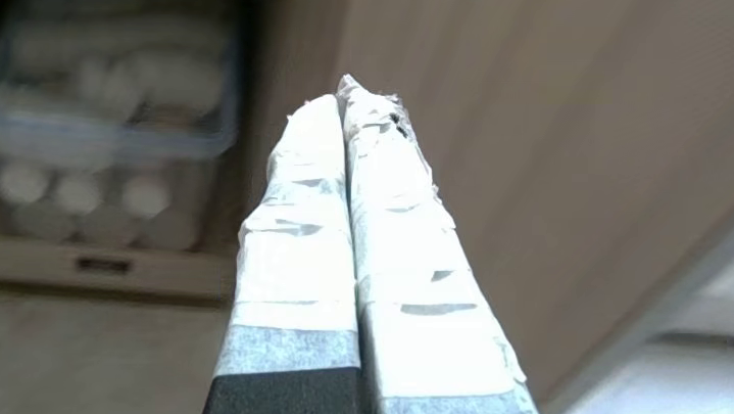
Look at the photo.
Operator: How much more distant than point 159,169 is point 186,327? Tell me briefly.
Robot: By about 149 mm.
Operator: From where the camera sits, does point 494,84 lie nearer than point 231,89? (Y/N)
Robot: Y
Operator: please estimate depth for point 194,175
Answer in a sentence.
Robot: It's 807 mm away.
